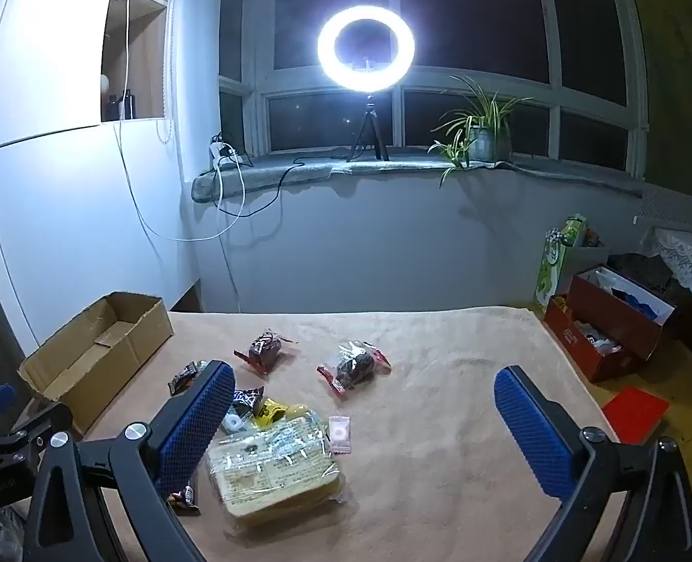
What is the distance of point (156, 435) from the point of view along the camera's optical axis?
0.213 ft

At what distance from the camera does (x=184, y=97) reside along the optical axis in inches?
29.55

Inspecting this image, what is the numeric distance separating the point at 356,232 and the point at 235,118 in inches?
37.86

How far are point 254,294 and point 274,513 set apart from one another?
82.4 cm

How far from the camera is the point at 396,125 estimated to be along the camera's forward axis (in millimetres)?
1407

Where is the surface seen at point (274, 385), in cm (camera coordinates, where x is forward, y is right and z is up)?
(36.2, -8.8, -12.8)

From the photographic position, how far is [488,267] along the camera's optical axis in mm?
888

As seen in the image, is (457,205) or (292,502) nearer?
(292,502)

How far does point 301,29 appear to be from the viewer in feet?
3.920

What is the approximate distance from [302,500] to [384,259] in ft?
2.440

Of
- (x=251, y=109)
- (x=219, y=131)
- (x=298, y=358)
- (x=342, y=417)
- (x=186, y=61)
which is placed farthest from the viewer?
(x=251, y=109)

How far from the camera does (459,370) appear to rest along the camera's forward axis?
0.364 meters

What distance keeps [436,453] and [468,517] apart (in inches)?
3.05

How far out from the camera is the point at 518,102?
51.26 inches

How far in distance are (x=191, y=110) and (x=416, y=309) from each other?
3.166 feet

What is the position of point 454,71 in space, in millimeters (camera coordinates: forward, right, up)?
(1244, 525, 1046)

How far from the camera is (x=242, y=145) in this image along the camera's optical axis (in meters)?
1.426

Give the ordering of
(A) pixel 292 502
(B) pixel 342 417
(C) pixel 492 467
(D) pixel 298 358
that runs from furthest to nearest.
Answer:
(D) pixel 298 358 → (B) pixel 342 417 → (C) pixel 492 467 → (A) pixel 292 502

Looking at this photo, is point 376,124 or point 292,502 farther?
point 376,124

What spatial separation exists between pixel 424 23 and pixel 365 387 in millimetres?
1650

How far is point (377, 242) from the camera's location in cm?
87.4

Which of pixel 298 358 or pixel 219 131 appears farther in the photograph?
pixel 219 131

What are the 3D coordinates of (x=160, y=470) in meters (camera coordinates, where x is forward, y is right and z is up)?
(0.058, -0.047, -0.048)
